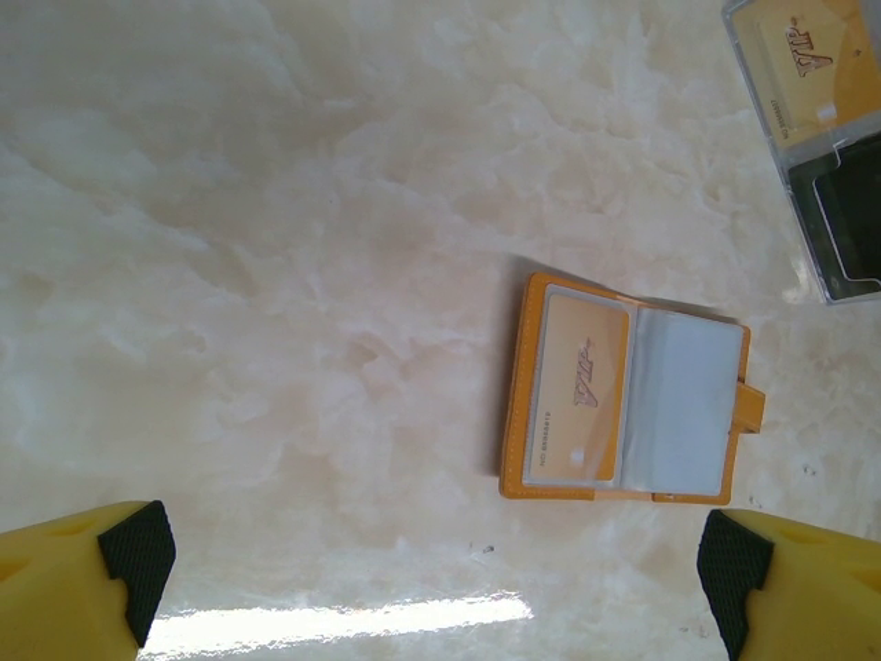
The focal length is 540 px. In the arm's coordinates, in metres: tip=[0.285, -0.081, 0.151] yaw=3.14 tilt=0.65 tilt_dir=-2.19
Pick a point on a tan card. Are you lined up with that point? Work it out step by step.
Tan card: at (581, 393)
Going straight down, the gripper lands at: (295, 437)
Error right in the picture ~ 0.133 m
Error up in the picture ~ 0.017 m
Picture right, in the arm's axes = (cos(yaw), sin(yaw)) = (cos(3.14), sin(3.14)) = (-1.000, 0.002)
Picture up, in the arm's axes = (-sin(yaw), cos(yaw)) = (-0.002, -1.000)
Move = error right * picture right + error up * picture up = 0.133 * (-1.000, 0.002) + 0.017 * (-0.002, -1.000) = (-0.133, -0.017) m
Target = tip + move = (0.285, -0.081) + (-0.133, -0.017) = (0.152, -0.098) m
Length of the move = sqrt((-0.133)**2 + (-0.017)**2) = 0.134 m
Lined up (within 0.02 m)? 0.134 >= 0.02, so no
